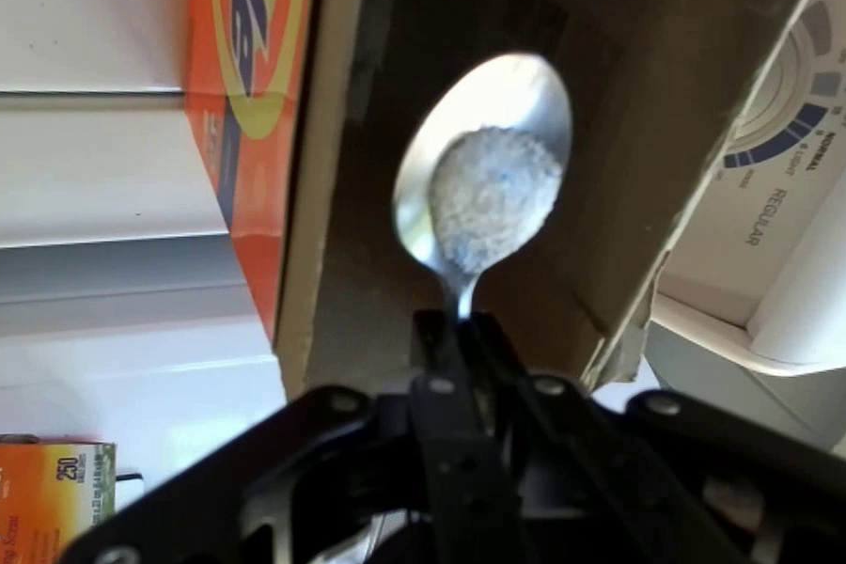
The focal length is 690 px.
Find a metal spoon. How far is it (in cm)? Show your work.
Position in the image: (487, 153)
Edges: (415, 257), (559, 76)
Size in the image = √((559 - 415)² + (257 - 76)²) = 231 px
True size ≈ 4.9 cm
Distance from the camera = focal length × true size / size in the image = 690 × 4.9 / 231 = 14.6 cm
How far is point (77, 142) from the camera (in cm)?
35.6
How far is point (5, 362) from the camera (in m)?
0.430
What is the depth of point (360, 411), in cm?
11.8
